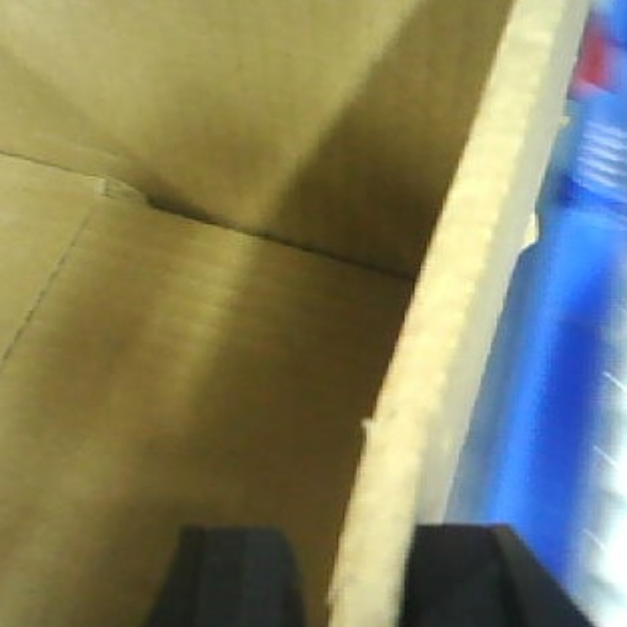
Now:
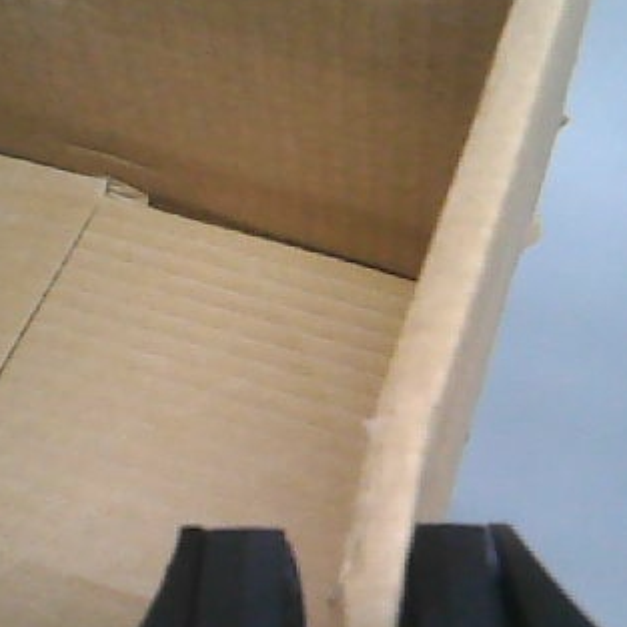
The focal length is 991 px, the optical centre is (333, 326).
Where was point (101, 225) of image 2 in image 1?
[99, 223]
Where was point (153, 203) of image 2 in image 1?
[151, 202]
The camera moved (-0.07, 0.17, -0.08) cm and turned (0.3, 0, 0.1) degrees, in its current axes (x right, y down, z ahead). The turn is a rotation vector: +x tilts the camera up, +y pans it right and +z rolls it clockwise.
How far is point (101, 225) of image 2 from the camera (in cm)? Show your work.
Same point in image 1: (99, 223)
Lens distortion: small
Without the rotation = (99, 223) rotated by (-0.3, 0, -0.1) degrees = (99, 229)
Parallax in y = 229 - 225 = 4 px, too small to triangulate
Depth ~ 35.4 cm
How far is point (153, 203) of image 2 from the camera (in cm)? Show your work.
Same point in image 1: (151, 202)
Lens distortion: small
Without the rotation = (151, 202) rotated by (-0.3, 0, -0.1) degrees = (151, 208)
Parallax in y = 208 - 203 = 5 px, too small to triangulate
Depth ~ 36.1 cm
